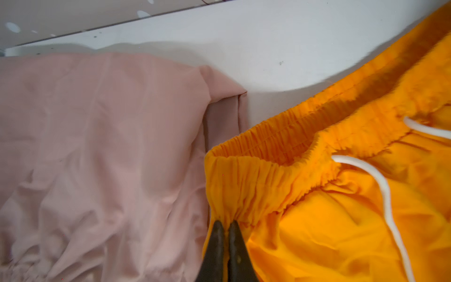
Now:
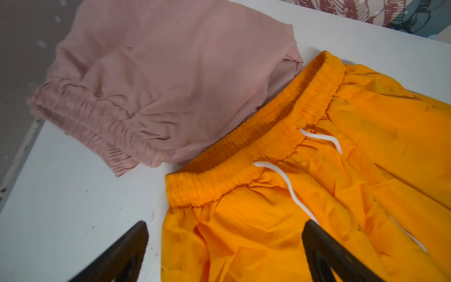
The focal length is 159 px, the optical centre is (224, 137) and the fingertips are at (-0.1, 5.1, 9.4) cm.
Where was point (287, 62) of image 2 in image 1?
[224, 102]
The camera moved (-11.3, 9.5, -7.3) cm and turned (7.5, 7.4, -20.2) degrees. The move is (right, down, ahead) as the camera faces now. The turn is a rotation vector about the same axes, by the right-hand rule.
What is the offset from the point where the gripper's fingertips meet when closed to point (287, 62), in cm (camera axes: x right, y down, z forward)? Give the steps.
Same point in image 1: (224, 102)
Lens distortion: small
Corrected for the turn = (224, 102) rotated by (-7.5, -7.4, 20.2) degrees = (212, 121)
Shift in x = 212 - 287 = -75 px
Pixels from centre = 212 - 224 = -12 px
Depth = (focal length * move right - pixels from centre * move ahead) / shift = (159 * (-11.3) - (-12) * (-7.3)) / (-75) = (-1796.7 - 87.6) / (-75) = -1884.3 / (-75) = 25.1 cm
Right of the camera ~ 10.0 cm
Down from the camera ~ -11.1 cm
From the fingertips = (right, down, depth) - fingertips = (10.0, -11.1, 25.1) - (-0.1, 5.1, 9.4) = (10.1, -16.2, 15.7) cm
Between the fingers? no
